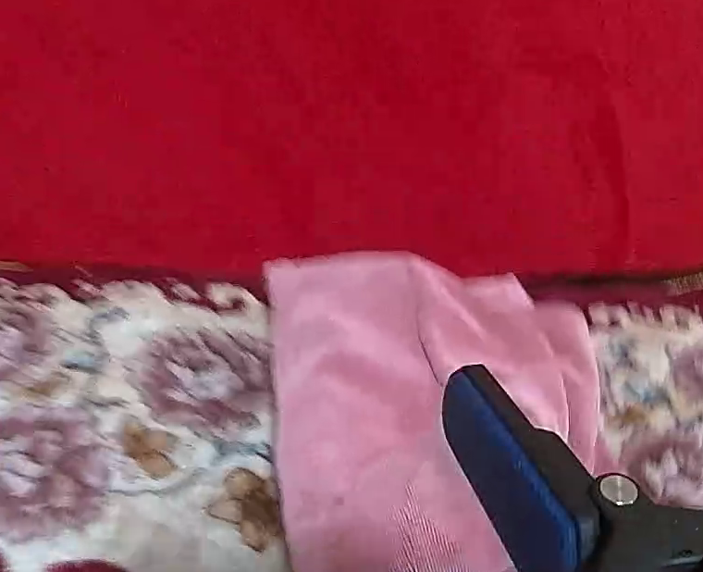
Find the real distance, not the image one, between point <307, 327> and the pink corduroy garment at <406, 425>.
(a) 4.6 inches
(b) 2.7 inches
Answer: a
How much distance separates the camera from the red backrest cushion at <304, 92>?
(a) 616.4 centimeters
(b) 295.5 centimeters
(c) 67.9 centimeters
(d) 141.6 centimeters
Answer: c
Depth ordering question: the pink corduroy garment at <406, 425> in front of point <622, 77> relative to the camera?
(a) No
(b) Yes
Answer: b
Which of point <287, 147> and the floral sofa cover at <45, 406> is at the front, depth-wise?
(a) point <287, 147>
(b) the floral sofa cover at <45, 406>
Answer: b
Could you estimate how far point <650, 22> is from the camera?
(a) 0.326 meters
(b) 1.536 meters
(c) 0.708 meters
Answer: c
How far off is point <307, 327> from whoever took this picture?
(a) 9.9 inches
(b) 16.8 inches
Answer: b
